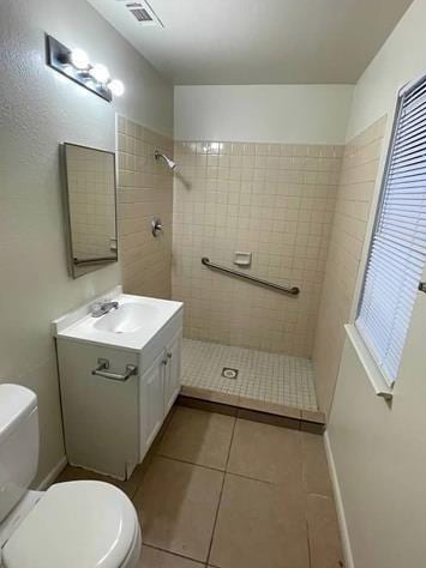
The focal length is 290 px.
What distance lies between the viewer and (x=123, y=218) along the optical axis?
184 cm

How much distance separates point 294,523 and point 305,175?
7.53 ft

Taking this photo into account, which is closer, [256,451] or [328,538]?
[328,538]

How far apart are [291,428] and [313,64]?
2461 mm

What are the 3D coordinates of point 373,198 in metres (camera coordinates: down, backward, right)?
(-0.46, -1.47, 0.84)

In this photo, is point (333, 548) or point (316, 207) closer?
point (333, 548)

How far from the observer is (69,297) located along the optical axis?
1479 mm

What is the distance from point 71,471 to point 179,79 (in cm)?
278

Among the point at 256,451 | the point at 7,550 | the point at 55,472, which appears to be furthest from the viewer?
the point at 256,451

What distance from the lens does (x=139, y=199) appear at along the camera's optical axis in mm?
2028

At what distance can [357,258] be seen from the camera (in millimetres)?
1654

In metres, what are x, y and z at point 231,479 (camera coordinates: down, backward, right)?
(1.08, -1.67, 0.10)

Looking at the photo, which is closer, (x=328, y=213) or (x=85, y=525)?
(x=85, y=525)

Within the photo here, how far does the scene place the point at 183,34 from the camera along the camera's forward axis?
1.53m

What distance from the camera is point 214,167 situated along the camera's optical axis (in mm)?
2485

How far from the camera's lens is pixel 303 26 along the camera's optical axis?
55.3 inches

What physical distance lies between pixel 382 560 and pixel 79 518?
1016 mm

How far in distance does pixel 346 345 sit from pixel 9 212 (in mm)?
1749

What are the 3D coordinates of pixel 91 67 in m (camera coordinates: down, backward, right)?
(-1.00, -1.25, -0.56)

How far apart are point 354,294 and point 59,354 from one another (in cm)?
159

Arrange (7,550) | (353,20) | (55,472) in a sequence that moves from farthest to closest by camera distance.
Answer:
1. (55,472)
2. (353,20)
3. (7,550)

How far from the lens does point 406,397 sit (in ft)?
3.07

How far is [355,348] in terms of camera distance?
1.43 m
